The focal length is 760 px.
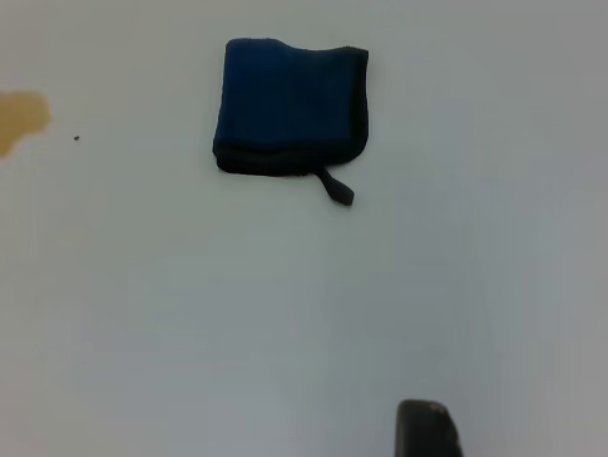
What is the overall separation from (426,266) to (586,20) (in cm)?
26.5

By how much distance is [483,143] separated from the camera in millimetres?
569

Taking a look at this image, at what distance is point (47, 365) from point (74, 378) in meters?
0.02

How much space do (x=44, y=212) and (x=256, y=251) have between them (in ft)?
0.51

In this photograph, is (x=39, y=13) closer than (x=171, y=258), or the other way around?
(x=171, y=258)

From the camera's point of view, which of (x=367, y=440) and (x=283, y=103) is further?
(x=283, y=103)

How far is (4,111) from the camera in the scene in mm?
583

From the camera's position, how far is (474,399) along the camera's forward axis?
0.47m

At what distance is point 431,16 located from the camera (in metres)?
0.63

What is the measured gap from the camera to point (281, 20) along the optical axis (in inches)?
24.82

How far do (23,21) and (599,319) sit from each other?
1.625 ft

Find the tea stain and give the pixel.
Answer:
[10,121]

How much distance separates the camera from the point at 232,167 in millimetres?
554

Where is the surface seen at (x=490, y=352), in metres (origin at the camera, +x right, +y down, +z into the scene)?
(0.118, 0.079, 0.488)

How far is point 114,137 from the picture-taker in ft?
1.87

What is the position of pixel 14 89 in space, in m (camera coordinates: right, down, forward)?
(-0.225, -0.108, 0.593)

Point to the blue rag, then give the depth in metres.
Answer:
(291, 107), 0.568 metres

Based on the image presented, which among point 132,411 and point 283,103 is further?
point 283,103

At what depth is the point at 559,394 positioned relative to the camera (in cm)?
47.5
